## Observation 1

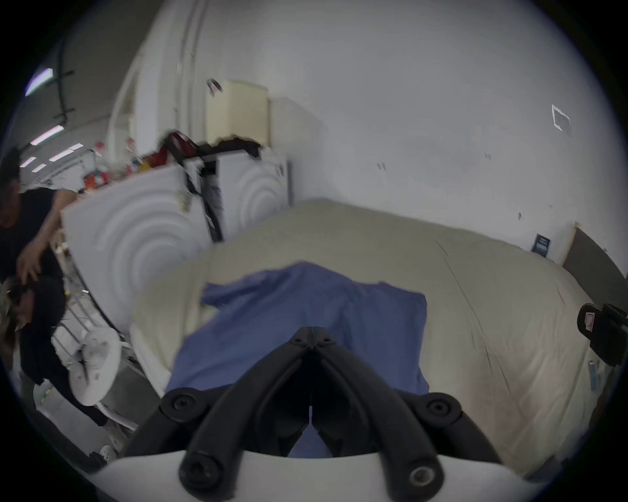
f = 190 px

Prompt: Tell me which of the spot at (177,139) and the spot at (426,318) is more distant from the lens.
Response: the spot at (177,139)

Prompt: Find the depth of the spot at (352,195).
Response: ~1142 millimeters

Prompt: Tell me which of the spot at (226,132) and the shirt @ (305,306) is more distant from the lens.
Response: the spot at (226,132)

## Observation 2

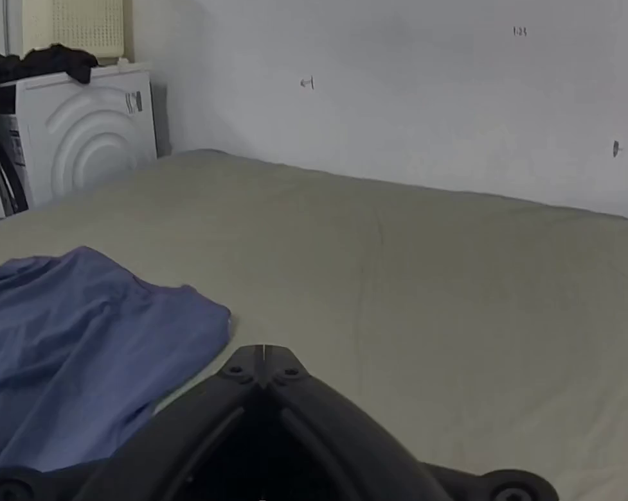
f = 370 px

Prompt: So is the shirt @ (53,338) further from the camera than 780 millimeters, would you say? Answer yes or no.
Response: no

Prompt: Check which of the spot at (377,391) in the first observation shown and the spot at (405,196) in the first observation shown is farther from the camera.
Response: the spot at (405,196) in the first observation shown

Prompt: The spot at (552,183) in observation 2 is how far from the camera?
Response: ~919 millimeters

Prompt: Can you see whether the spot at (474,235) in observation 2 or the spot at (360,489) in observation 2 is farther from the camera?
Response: the spot at (474,235) in observation 2

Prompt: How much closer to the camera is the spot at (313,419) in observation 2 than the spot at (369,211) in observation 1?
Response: 882 millimeters

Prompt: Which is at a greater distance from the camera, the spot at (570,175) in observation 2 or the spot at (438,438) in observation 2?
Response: the spot at (570,175) in observation 2

